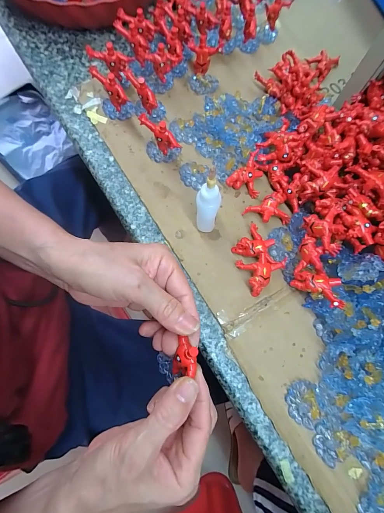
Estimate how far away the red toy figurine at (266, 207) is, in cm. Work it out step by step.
Endpoints: (242, 214), (288, 214)
Physical size ≈ 5.0 cm
Size in pixels = 288 - 242 = 46 px
Focal length ≈ 280 px
Distance = focal length · physical size / size in pixels = 280 · 5.0 / 46 = 30.4 cm
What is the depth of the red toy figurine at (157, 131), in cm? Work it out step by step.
Endpoints: (143, 113), (170, 149)
Physical size ≈ 4.9 cm
Size in pixels = √((170 - 143)² + (149 - 113)²) = 45 px
Distance = focal length · physical size / size in pixels = 280 · 4.9 / 45 = 30.5 cm
